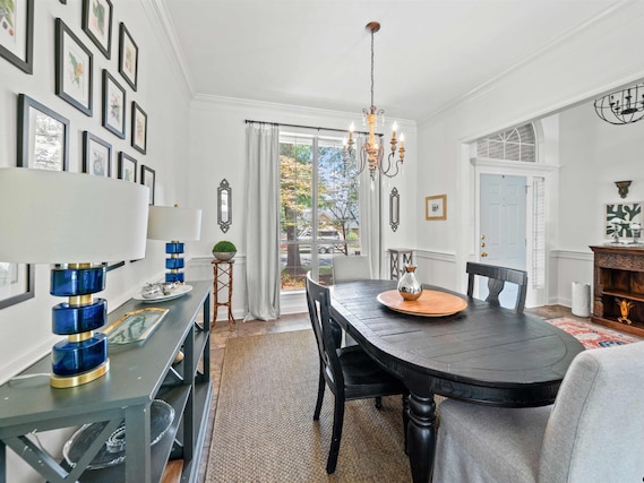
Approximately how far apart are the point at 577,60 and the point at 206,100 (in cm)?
378

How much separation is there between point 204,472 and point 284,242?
2.79 metres

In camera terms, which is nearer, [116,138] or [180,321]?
[180,321]

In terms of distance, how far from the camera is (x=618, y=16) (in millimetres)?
2120

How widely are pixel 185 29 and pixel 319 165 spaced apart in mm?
2180

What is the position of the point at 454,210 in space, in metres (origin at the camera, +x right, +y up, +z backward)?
(1.74, 0.40, -3.80)

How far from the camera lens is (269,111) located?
3840 millimetres

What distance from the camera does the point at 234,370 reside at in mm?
2486

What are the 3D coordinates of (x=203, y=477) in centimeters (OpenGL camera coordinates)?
(-60, -119, -144)

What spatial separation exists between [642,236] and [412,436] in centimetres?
435

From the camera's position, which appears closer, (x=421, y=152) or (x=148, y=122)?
(x=148, y=122)

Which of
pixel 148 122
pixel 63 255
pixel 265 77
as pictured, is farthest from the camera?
pixel 265 77

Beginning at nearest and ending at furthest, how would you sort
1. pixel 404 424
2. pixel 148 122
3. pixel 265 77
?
pixel 404 424
pixel 148 122
pixel 265 77

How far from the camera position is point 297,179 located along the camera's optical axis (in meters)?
4.03

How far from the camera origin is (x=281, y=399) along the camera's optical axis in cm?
208

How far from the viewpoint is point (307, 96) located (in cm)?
359

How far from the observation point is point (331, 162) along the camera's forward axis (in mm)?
4177

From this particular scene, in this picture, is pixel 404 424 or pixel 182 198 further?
pixel 182 198

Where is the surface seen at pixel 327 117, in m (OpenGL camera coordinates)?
(0.07, 1.76, -4.05)

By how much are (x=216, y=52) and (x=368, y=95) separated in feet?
5.91

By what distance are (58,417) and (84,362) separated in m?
0.14

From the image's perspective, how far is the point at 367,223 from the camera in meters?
4.14

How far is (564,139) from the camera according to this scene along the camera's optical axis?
14.4 ft
